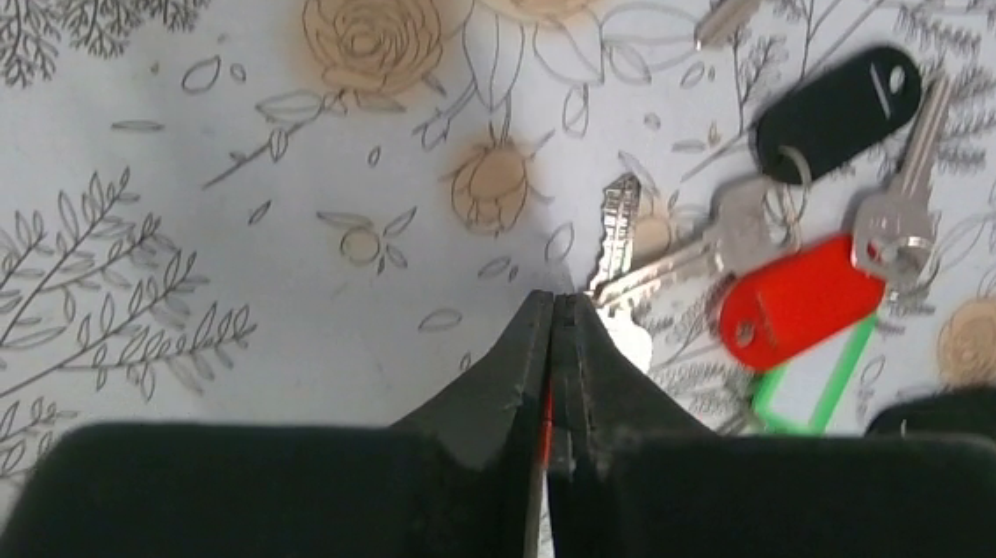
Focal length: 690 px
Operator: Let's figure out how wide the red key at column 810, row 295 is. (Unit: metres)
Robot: Approximately 0.023 metres
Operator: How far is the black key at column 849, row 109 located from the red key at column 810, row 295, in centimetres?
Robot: Approximately 4.5 centimetres
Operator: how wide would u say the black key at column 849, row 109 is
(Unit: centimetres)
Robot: Approximately 2.1 centimetres
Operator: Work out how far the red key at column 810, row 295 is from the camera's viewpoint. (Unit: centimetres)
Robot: Approximately 16.3 centimetres
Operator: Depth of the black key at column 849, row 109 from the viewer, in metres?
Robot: Approximately 0.162 metres
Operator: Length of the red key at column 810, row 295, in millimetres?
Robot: Approximately 38 millimetres
